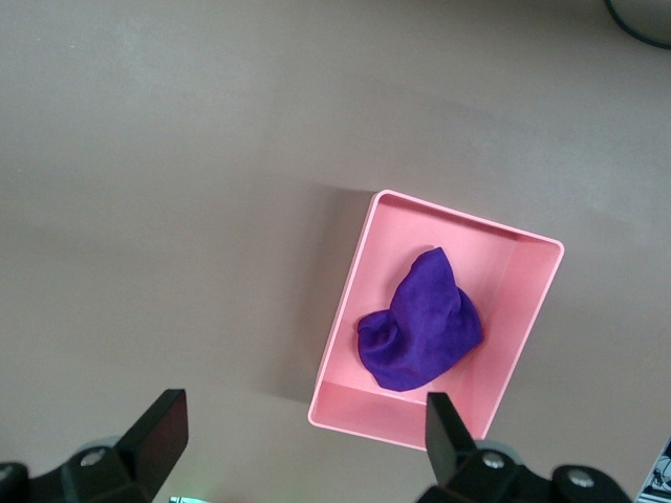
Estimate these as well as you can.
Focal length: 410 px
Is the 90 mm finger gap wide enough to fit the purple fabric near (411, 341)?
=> no
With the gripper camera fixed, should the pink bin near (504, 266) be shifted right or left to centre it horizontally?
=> left
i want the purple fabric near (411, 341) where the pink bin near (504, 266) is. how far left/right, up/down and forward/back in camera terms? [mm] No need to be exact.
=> 142 mm to the right, 106 mm up and 16 mm forward
